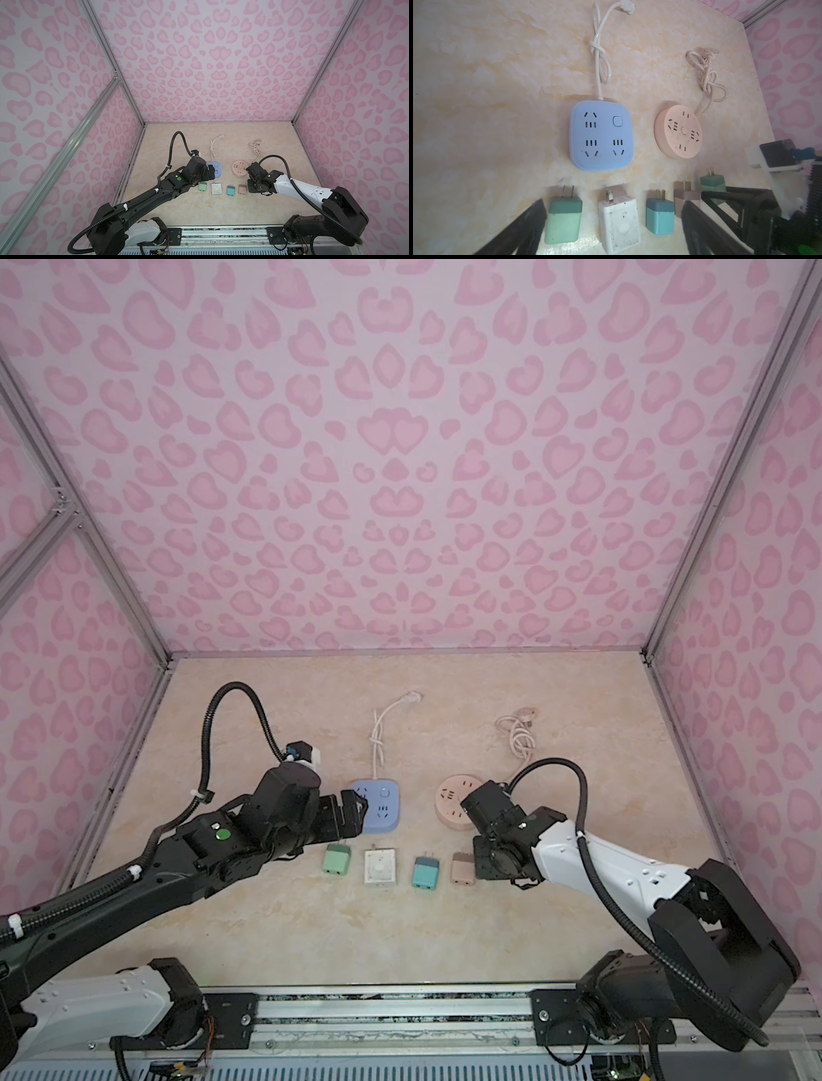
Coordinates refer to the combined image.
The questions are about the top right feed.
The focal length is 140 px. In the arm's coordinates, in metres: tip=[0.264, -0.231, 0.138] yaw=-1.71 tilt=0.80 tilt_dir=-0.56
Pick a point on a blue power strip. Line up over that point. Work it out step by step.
Blue power strip: pixel (600, 136)
Going straight down, the gripper lands at: (575, 185)
Gap right in the picture ≈ 0.028 m
Gap up in the picture ≈ 0.067 m
Picture right, in the arm's axes = (cos(yaw), sin(yaw)) = (cos(-1.71), sin(-1.71)) = (-0.139, -0.990)
Picture up, in the arm's axes = (-sin(yaw), cos(yaw)) = (0.990, -0.139)
Move = gap right × picture right + gap up × picture up = 0.028 × (-0.139, -0.990) + 0.067 × (0.990, -0.139) = (0.062, -0.037) m
Target = tip + move = (0.264, -0.231) + (0.062, -0.037) = (0.326, -0.268) m
Distance to move = √(0.062² + (-0.037)²) = 0.072 m
Lined up before the move (within 0.02 m)? 0.072 ≥ 0.02, so no
